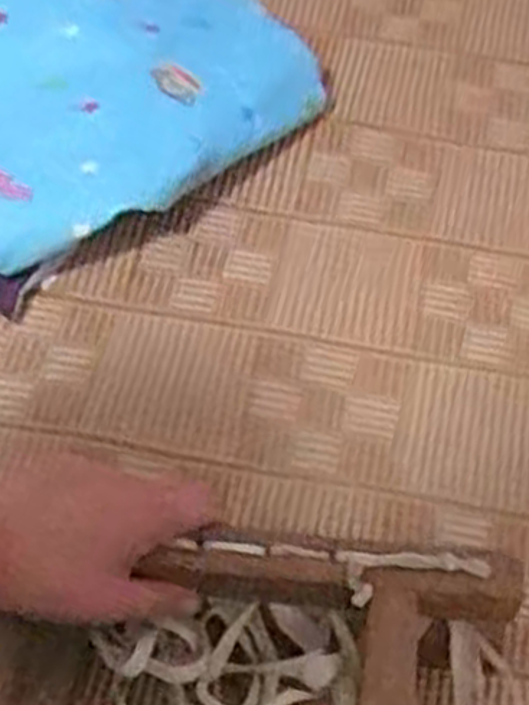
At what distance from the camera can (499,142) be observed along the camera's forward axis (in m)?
0.90

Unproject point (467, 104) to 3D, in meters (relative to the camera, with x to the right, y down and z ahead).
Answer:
(0.172, -0.208, 0.936)

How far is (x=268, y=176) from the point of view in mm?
856

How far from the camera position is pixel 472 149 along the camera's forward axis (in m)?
0.90

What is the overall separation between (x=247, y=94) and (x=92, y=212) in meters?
0.16

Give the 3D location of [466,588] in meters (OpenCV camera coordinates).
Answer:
(0.105, 0.123, 0.558)

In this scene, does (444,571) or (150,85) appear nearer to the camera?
(444,571)

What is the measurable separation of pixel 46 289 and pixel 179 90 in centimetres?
17.9

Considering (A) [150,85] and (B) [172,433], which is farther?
(A) [150,85]

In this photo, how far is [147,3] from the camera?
2.904 feet

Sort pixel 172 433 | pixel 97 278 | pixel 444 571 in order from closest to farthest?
pixel 444 571 < pixel 172 433 < pixel 97 278

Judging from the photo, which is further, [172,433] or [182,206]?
[182,206]

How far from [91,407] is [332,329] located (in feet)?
0.57

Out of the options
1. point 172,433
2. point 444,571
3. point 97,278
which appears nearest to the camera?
point 444,571

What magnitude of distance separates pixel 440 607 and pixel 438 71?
0.54 m

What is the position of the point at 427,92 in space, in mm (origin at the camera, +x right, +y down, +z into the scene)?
(142, -223, 963)

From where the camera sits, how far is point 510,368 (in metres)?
0.76

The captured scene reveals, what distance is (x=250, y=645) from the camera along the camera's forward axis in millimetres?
594

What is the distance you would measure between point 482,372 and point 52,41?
0.42 metres

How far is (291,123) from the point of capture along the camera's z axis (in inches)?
34.20

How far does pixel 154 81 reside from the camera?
84.2 centimetres

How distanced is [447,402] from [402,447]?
0.05m

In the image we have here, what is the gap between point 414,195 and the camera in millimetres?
849
